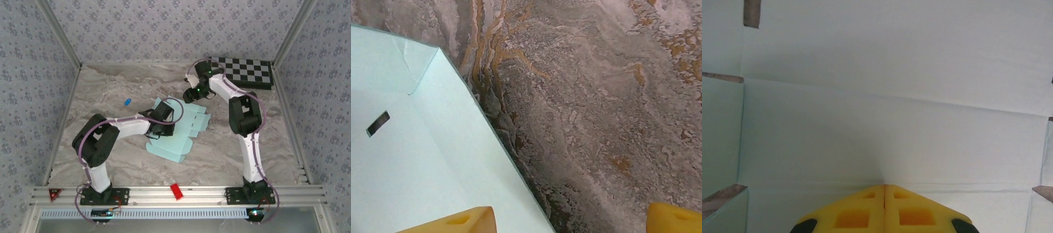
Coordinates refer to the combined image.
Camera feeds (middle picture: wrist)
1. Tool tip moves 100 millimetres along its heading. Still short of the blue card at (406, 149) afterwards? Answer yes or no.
No.
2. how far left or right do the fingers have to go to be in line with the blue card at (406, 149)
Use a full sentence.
The lateral shift required before the jaws line up with the blue card at (406, 149) is 88 millimetres left.
